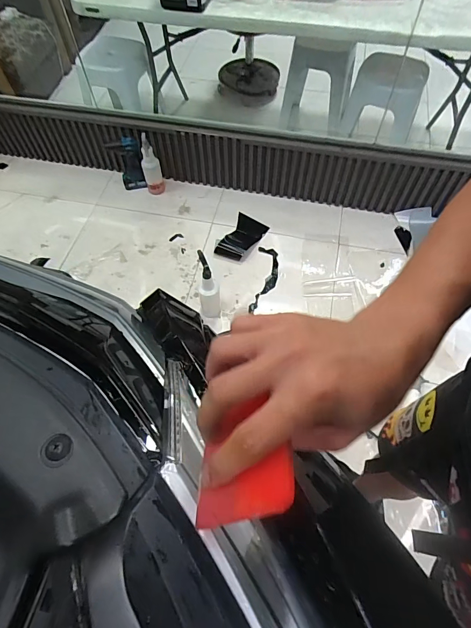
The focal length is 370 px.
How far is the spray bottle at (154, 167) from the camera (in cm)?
176.4
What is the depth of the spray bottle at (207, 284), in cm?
141.9
